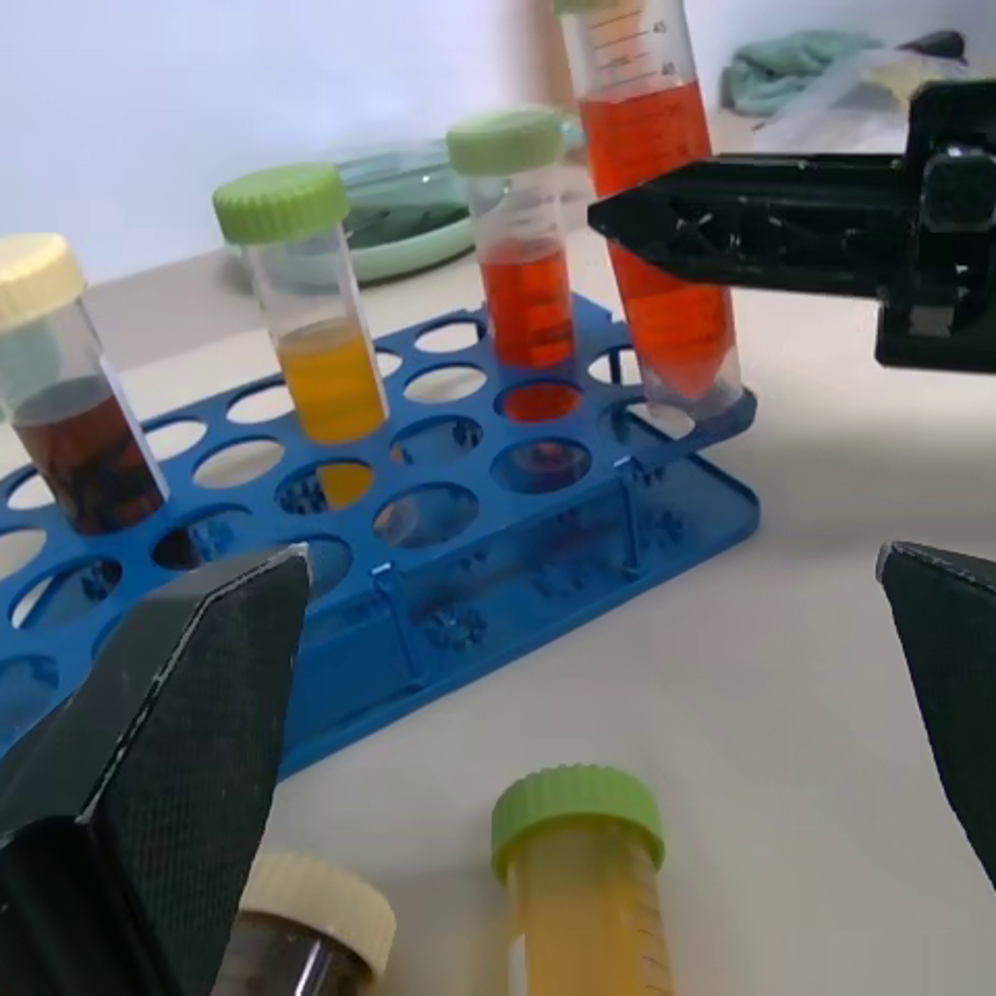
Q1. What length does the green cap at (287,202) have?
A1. 3.4 centimeters

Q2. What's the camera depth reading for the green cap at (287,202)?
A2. 20.8 centimeters

